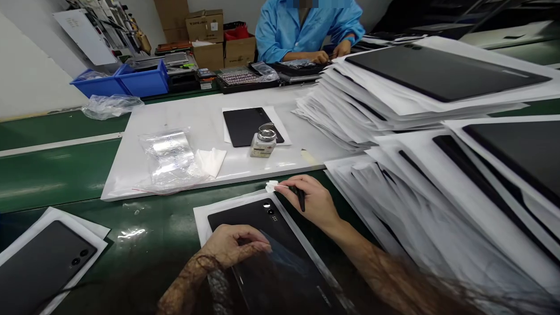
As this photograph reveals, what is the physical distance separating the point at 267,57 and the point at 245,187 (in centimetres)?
112.4

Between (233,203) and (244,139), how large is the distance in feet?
0.819

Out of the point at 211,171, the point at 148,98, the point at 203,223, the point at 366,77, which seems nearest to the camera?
the point at 203,223

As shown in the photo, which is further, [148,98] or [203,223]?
[148,98]

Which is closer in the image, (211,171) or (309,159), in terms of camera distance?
(211,171)

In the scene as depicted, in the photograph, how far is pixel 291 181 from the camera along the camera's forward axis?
324 mm

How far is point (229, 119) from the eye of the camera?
49.0 cm

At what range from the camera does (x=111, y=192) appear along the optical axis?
0.214m

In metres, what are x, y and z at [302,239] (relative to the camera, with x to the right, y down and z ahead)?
(0.039, 0.220, 0.344)

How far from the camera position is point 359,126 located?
0.434 m

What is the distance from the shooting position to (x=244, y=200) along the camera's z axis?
33.8 centimetres

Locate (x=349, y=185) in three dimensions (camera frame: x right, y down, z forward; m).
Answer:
(0.136, 0.080, 0.416)

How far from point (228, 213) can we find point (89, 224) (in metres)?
0.345

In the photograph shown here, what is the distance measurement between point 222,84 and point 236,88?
0.274 ft

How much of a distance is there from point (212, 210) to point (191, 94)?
0.733m

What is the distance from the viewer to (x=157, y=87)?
1.646ft

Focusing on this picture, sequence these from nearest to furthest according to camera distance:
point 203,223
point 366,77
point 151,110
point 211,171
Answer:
point 203,223 → point 211,171 → point 366,77 → point 151,110

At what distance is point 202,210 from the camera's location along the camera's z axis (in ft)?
0.947

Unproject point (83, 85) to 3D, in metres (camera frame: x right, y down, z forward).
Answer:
(-0.805, -0.425, 0.306)

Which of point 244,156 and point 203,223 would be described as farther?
point 244,156

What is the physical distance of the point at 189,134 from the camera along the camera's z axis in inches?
15.43

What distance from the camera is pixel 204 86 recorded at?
660 mm

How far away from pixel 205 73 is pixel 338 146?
0.881m
